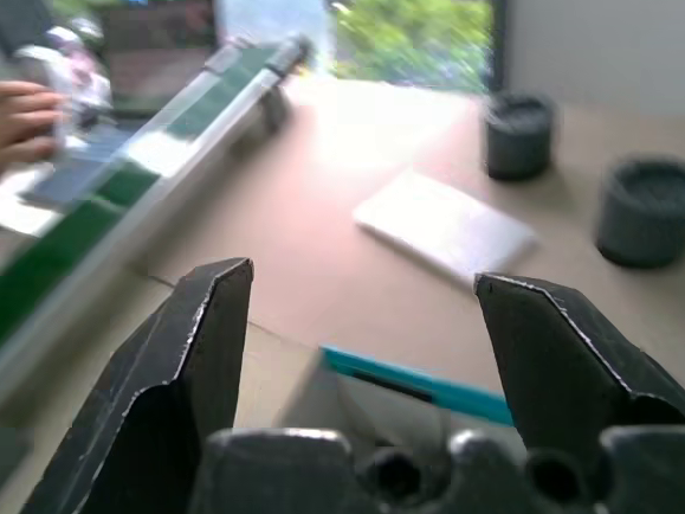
### what depth is point (x=105, y=250) at
39.5 cm

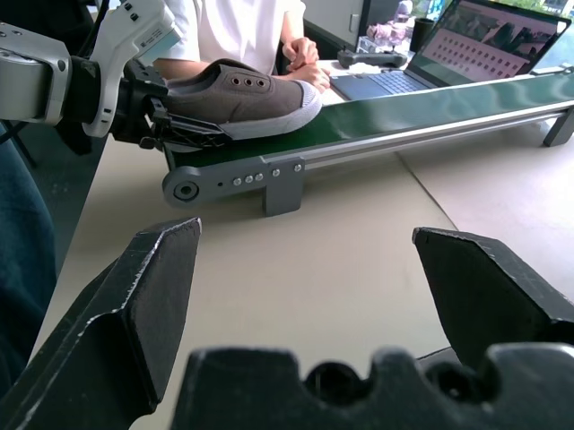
### what depth is point (x=230, y=38) at
78.7 cm

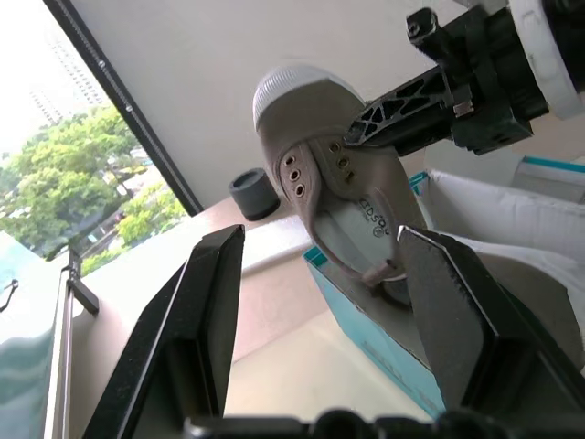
### what depth is point (x=542, y=59) at
13.0 cm

